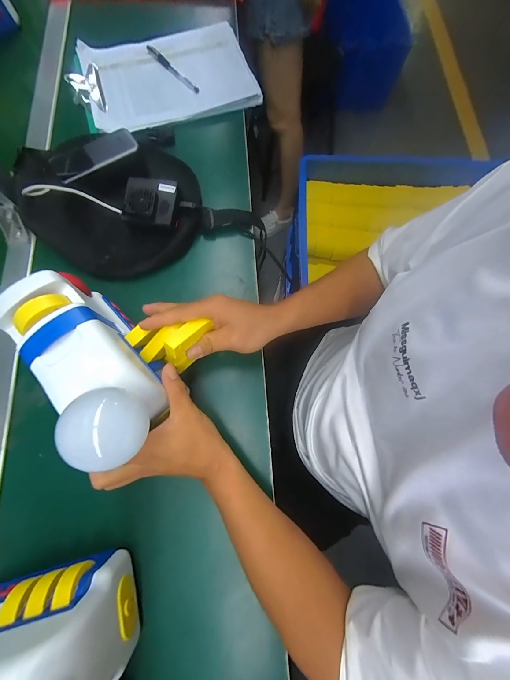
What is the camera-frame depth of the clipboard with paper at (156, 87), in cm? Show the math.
Edge pixels: (87, 101), (257, 81)
Physical size parallel to the image plane ≈ 33.1 cm
Apparent size = √((257 − 87)² + (101 − 81)²) = 171 px
Focal length ≈ 270 px
Distance from the camera = focal length × physical size ÷ apparent size = 270 × 33.1 ÷ 171 = 52.3 cm
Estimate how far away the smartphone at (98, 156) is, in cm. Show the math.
Edge pixels: (54, 171), (133, 136)
Physical size parallel to the image plane ≈ 13.3 cm
Apparent size = √((133 − 54)² + (171 − 136)²) = 86 px
Distance from the camera = focal length × physical size ÷ apparent size = 270 × 13.3 ÷ 86 = 41.8 cm
